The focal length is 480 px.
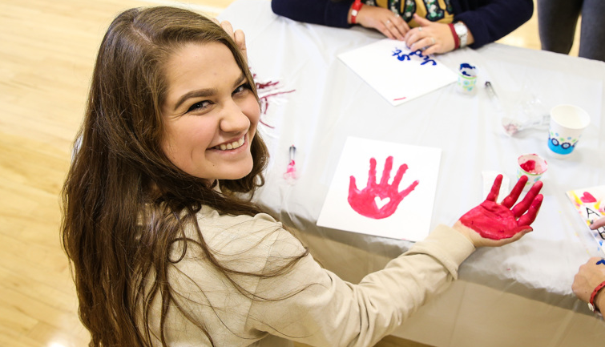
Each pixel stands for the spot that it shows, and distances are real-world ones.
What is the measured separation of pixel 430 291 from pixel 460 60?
0.79m

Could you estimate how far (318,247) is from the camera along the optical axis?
109cm

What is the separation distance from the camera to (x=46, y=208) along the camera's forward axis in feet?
6.50

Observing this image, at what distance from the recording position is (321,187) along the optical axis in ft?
3.61

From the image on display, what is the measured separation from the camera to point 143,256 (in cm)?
75

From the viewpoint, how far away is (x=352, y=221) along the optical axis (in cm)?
104

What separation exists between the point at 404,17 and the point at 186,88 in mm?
1034

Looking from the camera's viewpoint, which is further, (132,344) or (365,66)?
(365,66)

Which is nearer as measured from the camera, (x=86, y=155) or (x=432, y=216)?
(x=86, y=155)

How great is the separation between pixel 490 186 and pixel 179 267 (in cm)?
70

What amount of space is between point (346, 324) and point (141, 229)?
0.38 m

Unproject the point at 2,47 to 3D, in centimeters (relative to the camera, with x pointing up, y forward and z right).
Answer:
(76, 292, -182)

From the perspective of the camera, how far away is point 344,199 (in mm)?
1075

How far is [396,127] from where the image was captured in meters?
1.23

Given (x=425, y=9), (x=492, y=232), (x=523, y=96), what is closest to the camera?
(x=492, y=232)

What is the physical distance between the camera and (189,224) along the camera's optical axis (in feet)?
2.50

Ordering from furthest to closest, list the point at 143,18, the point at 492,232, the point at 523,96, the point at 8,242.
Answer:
the point at 8,242 → the point at 523,96 → the point at 492,232 → the point at 143,18

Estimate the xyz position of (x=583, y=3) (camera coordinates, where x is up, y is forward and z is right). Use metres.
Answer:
(0.61, 1.70, 1.01)

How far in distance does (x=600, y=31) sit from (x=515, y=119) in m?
0.78

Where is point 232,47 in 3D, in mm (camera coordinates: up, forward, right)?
(226, 856, -125)

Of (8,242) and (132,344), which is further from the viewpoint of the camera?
(8,242)

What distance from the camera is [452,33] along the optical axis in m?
1.44

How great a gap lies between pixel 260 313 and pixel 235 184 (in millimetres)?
397
